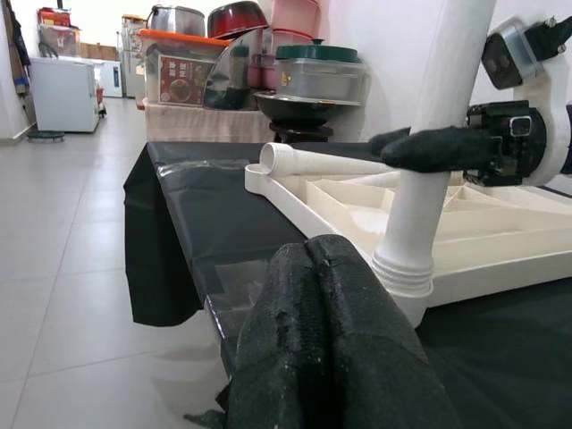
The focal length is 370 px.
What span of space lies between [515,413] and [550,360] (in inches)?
2.93

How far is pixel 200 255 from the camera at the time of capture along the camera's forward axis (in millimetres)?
392

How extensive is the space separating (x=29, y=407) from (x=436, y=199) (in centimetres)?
113.6

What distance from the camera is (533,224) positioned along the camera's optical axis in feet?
1.576

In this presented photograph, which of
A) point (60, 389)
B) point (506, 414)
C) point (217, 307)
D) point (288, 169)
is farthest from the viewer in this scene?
point (60, 389)

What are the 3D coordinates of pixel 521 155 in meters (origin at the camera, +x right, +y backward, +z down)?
(0.167, -0.269, -0.041)

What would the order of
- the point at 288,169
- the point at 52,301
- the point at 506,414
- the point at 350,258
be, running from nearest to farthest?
the point at 350,258 < the point at 506,414 < the point at 288,169 < the point at 52,301

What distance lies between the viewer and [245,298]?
1.075ft

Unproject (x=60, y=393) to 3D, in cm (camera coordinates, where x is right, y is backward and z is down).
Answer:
(-61.8, -95.7, 48.2)

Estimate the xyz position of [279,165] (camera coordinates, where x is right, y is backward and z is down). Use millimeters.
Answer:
(-21, -541, -68)

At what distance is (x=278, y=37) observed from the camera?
1590 millimetres

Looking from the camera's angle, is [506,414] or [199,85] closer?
[506,414]

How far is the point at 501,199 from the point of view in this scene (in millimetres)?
592

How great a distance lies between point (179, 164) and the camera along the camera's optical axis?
66.7cm

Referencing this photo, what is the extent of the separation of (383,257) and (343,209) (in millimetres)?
205

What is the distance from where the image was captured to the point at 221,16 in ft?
4.913

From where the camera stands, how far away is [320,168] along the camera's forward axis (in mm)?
565

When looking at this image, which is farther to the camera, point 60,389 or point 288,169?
point 60,389

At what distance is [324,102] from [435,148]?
1138mm

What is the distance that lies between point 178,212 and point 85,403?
768 mm

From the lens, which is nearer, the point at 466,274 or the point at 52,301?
the point at 466,274

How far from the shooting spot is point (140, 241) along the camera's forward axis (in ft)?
3.021

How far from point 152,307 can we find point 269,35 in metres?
1.211
